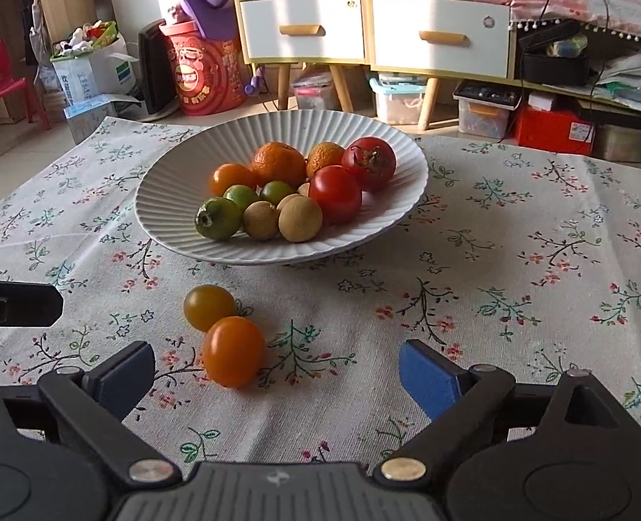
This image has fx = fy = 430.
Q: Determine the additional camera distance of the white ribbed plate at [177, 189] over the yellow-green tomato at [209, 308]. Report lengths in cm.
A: 7.9
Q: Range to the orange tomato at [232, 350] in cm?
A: 20.2
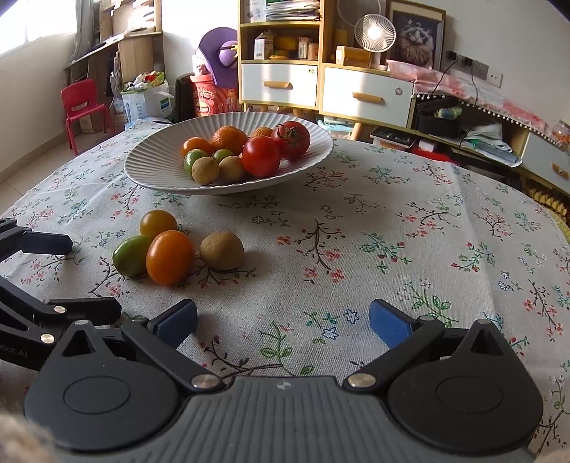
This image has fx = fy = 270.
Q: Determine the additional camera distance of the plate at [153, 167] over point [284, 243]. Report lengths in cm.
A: 4.5
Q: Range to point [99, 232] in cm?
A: 20.3
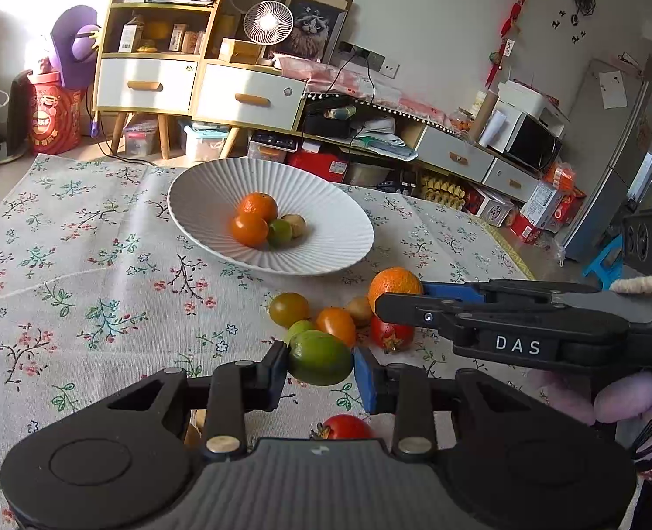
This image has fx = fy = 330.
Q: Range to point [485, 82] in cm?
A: 140.9
